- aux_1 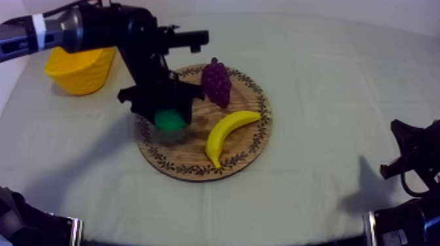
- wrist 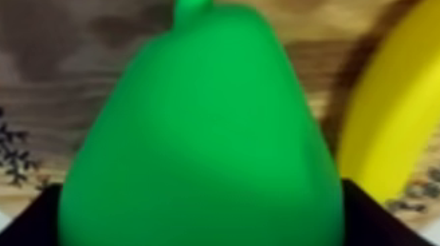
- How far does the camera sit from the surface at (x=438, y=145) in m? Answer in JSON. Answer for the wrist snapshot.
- {"answer_m": 0.234}
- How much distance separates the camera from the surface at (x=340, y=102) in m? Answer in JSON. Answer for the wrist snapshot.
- {"answer_m": 0.221}
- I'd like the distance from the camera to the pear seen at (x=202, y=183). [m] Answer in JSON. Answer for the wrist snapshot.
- {"answer_m": 0.103}
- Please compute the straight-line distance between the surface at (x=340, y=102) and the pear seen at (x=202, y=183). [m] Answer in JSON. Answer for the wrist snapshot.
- {"answer_m": 0.132}
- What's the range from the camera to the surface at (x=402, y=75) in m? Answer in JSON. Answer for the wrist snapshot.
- {"answer_m": 0.191}
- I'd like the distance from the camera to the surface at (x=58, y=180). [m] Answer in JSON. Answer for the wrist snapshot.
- {"answer_m": 0.213}
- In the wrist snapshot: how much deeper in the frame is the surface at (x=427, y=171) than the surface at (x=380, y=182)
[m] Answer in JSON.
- {"answer_m": 0.033}
